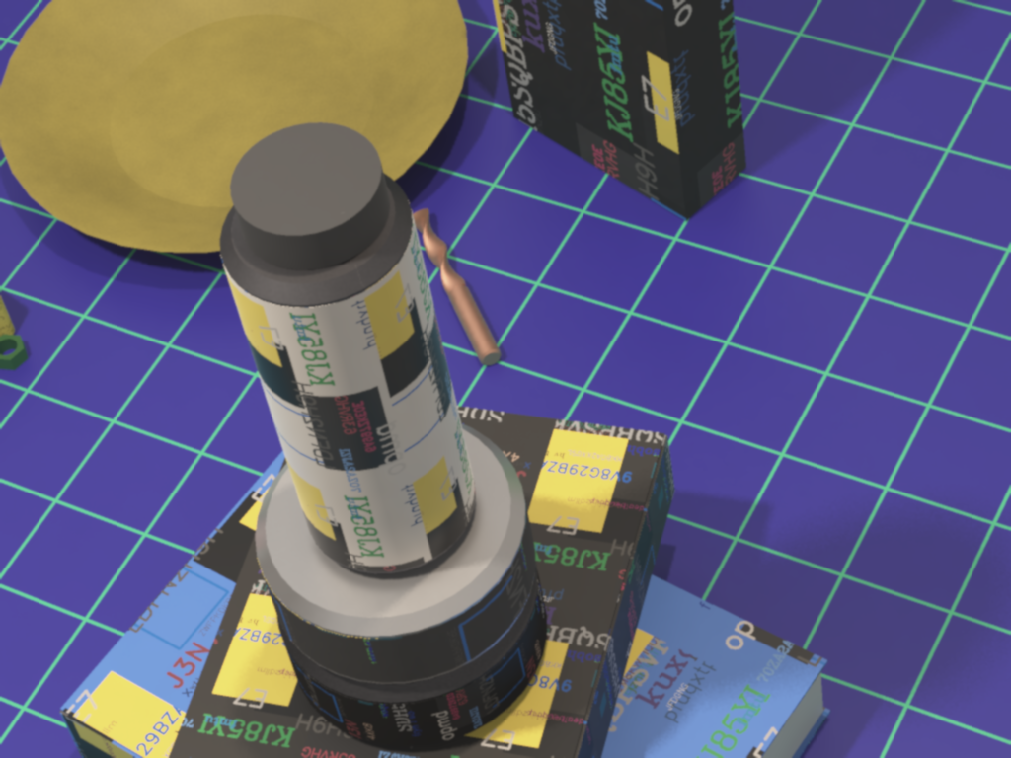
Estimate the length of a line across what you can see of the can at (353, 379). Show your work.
Actual span ≈ 5.2 cm
Edges: (266, 400), (445, 359)
Span in the image = √((445 − 266)² + (400 − 359)²) = 184 px
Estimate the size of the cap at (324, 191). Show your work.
Actual span ≈ 4.0 cm
Edges: (237, 217), (383, 175)
Span in the image = √((383 − 237)² + (217 − 175)²) = 152 px
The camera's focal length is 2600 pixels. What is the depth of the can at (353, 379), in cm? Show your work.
Distance = focal length × actual span ÷ span in the image = 2600 × 5.2 ÷ 184 = 73.5 cm
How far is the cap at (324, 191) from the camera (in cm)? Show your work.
Distance = focal length × actual span ÷ span in the image = 2600 × 4.0 ÷ 152 = 68.4 cm
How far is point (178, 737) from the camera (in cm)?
84.7
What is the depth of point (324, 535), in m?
0.78
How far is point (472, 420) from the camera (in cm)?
91.3
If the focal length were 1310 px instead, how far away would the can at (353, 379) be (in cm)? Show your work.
Distance = focal length × actual span ÷ span in the image = 1310 × 5.2 ÷ 184 = 37.0 cm
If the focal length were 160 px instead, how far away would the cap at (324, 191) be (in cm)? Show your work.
Distance = focal length × actual span ÷ span in the image = 160 × 4.0 ÷ 152 = 4.2 cm
